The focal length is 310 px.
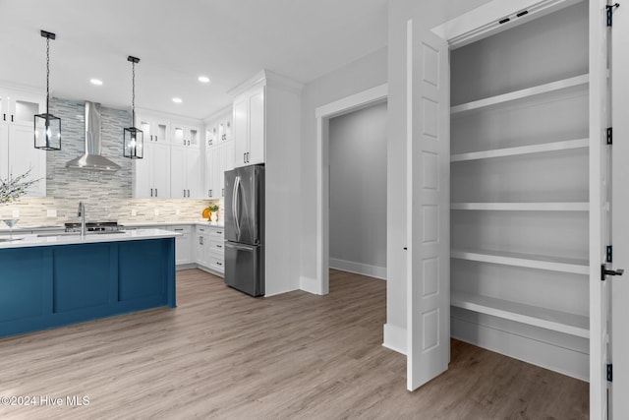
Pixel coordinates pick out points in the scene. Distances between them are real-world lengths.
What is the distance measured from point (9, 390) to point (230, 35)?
3.49m

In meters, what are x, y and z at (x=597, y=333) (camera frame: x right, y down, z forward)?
(1.26, 0.55, 1.41)

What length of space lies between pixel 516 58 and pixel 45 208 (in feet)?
22.0

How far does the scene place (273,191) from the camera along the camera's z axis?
4422 millimetres

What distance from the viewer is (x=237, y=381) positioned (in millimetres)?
2223

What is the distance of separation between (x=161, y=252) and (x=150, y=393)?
2.14m

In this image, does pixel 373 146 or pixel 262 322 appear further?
pixel 373 146

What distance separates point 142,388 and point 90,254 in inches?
76.0

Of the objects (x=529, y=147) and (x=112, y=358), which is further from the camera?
(x=112, y=358)

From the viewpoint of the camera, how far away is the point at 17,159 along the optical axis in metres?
4.76

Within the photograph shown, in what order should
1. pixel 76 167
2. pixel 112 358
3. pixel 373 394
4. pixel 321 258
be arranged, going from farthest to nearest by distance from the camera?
pixel 76 167
pixel 321 258
pixel 112 358
pixel 373 394

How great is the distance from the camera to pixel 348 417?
1.83 metres

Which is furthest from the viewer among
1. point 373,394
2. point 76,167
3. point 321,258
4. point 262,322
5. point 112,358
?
point 76,167

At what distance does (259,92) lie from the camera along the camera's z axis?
14.3 ft

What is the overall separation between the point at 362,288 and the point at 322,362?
2.36m

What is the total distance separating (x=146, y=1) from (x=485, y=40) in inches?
116

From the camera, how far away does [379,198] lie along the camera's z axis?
5.48m

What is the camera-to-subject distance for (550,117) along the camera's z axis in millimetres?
2357

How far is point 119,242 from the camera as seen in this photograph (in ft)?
11.8

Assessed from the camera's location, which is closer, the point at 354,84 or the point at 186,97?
the point at 354,84

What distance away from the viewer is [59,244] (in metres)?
3.06

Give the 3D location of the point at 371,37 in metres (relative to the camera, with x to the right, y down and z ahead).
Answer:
(0.60, -1.83, 3.33)

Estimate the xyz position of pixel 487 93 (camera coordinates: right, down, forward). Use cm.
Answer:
(148, -99, 268)
